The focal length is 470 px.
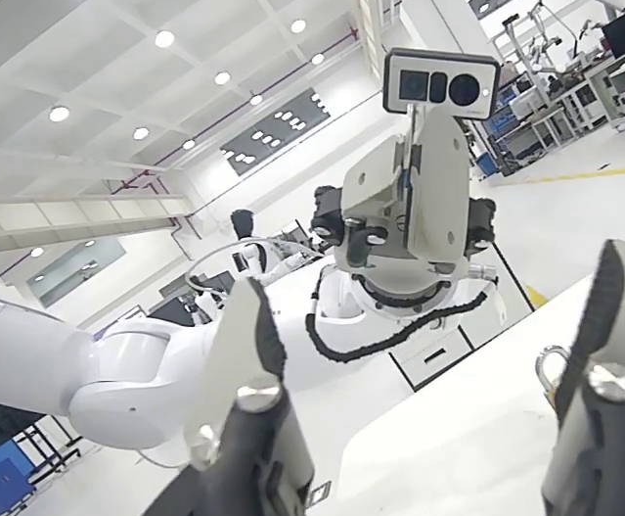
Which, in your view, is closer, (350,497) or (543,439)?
(543,439)

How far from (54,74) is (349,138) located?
3694 mm

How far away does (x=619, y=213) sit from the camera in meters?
2.867

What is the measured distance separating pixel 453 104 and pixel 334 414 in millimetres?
2992

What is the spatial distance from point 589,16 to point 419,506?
786.3 cm

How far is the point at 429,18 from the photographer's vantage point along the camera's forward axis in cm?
512.1

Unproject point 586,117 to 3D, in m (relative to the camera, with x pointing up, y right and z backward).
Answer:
(1.933, 3.712, -5.726)

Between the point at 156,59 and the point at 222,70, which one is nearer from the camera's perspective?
the point at 156,59

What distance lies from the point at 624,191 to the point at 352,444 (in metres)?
3.541

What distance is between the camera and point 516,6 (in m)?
6.506

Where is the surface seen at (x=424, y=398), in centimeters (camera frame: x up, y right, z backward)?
(-20.1, 16.6, -64.9)

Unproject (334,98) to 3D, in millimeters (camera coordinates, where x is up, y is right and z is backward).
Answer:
(2450, 395, -7187)

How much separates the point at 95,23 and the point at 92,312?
4080 millimetres

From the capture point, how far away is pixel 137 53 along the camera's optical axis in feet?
18.906

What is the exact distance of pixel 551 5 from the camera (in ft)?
21.004

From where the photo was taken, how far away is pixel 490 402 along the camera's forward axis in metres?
0.512

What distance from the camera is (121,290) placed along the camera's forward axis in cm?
746.5

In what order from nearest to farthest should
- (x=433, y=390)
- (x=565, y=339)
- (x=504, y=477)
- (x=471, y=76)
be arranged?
(x=471, y=76)
(x=504, y=477)
(x=565, y=339)
(x=433, y=390)

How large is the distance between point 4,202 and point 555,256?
22.875 ft

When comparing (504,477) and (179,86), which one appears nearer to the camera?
(504,477)

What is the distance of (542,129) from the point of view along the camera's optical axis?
6.320 m

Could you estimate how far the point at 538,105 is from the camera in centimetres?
610.0

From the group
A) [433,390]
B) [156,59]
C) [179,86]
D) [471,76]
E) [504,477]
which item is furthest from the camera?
[179,86]
